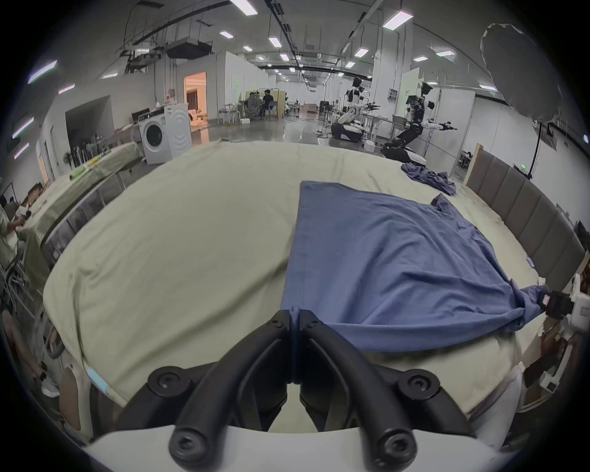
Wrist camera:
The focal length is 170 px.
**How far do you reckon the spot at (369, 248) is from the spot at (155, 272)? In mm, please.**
Approximately 342 millimeters.

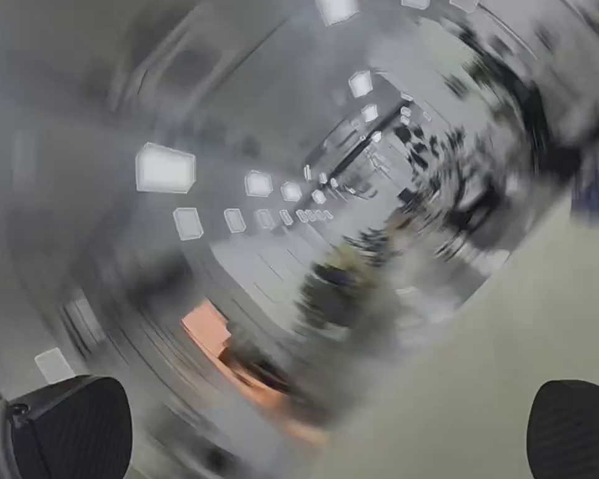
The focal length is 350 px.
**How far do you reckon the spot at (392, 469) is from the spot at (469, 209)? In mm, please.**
Approximately 3827 millimeters.

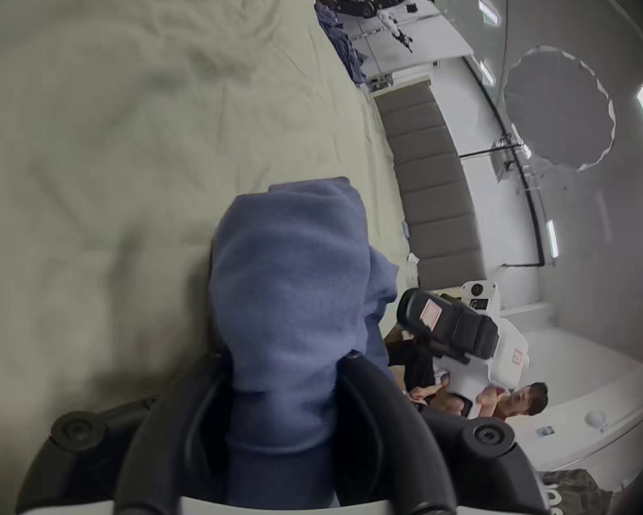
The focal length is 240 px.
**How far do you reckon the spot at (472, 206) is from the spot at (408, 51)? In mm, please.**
Approximately 2572 millimeters.

